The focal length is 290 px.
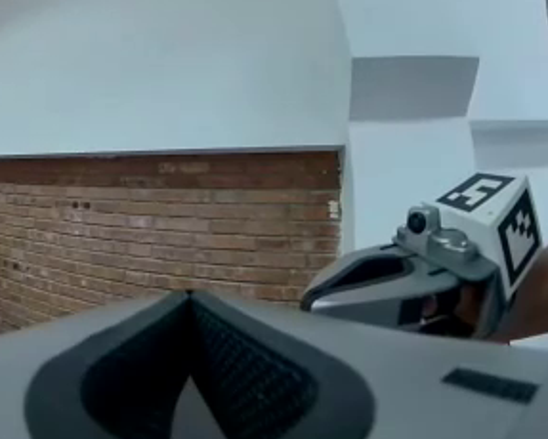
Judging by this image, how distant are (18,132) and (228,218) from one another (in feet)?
3.714

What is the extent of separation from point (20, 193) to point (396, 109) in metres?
1.774

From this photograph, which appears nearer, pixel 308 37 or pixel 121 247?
pixel 308 37

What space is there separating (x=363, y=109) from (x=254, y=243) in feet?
2.029

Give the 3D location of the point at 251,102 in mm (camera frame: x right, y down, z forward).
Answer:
(-69, -420, 991)

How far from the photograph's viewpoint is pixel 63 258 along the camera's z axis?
115.8cm

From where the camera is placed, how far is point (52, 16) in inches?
38.54

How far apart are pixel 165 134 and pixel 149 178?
245 millimetres

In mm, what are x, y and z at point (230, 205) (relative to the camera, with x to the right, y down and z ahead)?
(-170, -54, 1145)

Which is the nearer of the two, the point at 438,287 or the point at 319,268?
the point at 438,287

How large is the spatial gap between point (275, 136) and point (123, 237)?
2.552 ft

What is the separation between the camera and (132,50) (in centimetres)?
98.5

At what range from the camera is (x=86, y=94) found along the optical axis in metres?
0.993

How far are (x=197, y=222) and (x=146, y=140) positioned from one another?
1.285 ft

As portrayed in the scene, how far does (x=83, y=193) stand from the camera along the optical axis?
114.9 centimetres

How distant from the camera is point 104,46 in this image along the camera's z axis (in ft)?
3.230

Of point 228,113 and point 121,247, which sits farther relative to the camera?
point 121,247

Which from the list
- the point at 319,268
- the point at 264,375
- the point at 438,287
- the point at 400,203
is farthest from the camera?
the point at 319,268

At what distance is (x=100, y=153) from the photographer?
102.6cm

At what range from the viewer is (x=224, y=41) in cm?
98.2

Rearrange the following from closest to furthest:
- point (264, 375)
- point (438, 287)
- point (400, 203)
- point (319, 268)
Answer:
point (264, 375) → point (438, 287) → point (400, 203) → point (319, 268)

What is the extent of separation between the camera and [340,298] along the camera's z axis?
200mm

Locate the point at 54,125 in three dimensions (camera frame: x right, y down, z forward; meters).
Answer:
(-0.978, -0.397, 0.998)
